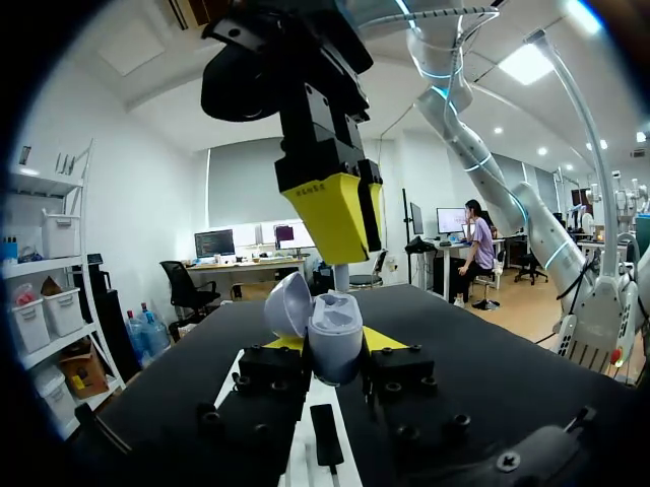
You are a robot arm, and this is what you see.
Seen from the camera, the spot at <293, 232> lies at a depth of 2.6 meters.
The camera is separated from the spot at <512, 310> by 1.6 meters.
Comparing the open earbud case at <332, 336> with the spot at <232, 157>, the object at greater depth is the spot at <232, 157>.
